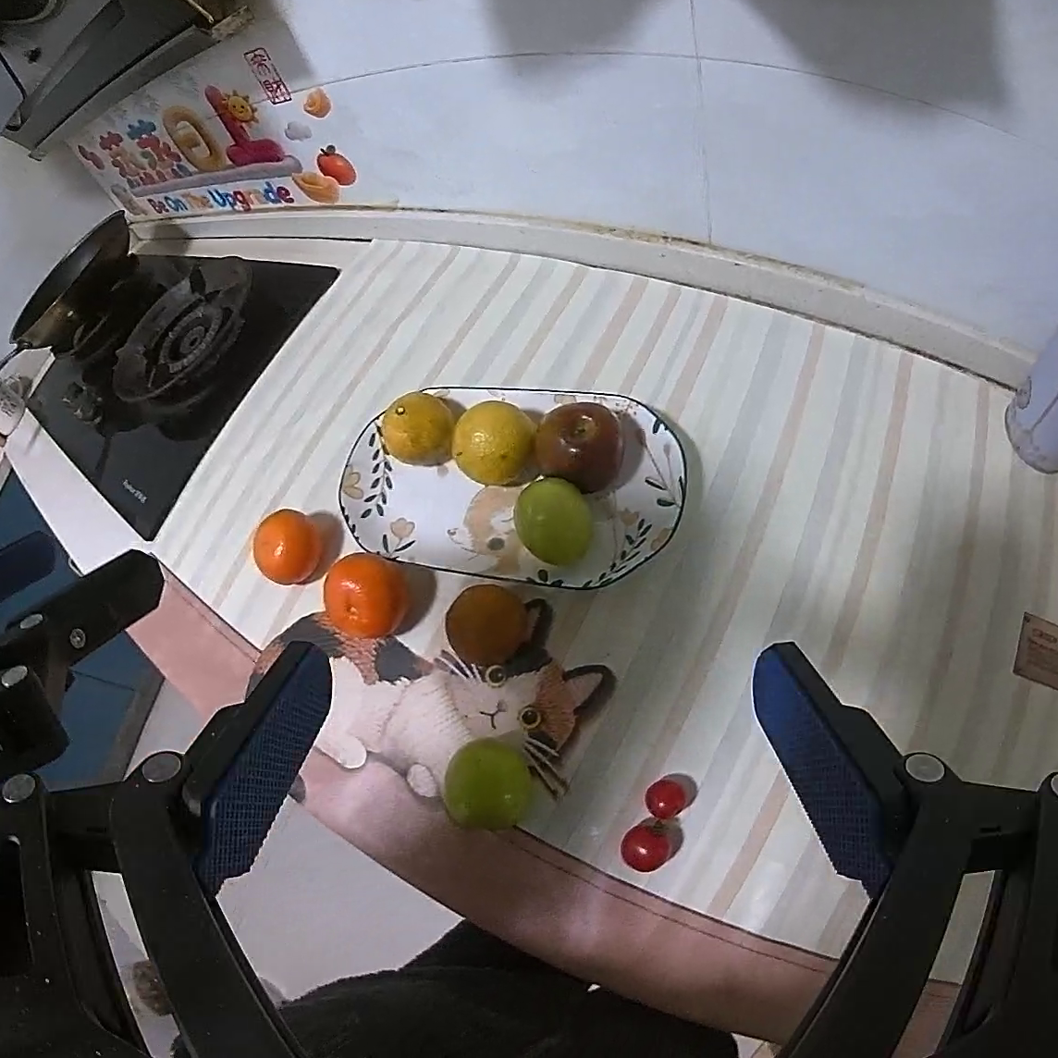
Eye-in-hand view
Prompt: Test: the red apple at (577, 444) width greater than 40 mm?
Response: Yep.

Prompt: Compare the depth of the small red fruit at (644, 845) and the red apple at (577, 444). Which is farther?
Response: red apple

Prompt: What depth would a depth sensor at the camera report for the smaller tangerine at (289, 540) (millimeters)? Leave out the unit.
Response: 432

